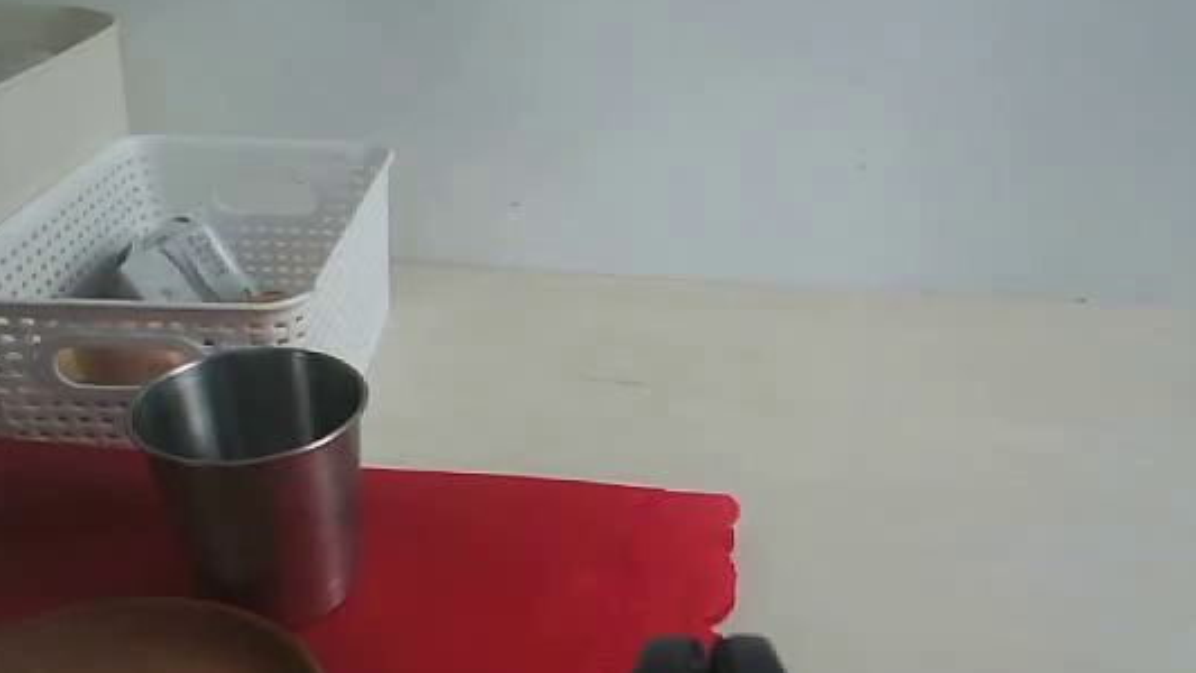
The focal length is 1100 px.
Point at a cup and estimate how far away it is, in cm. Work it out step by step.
Position in the image: (247, 436)
Edge pixels: (237, 603), (250, 348)
Span in pixels = sqrt((250 - 237)^2 + (603 - 348)^2) = 255 px
Real span: about 9.3 cm
Depth = focal length * real span / span in pixels = 1100 * 9.3 / 255 = 40.1 cm
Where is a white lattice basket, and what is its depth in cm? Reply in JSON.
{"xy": [297, 211], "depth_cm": 62.8}
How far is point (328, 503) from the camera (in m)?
0.378
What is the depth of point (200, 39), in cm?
64.1
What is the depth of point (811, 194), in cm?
66.8
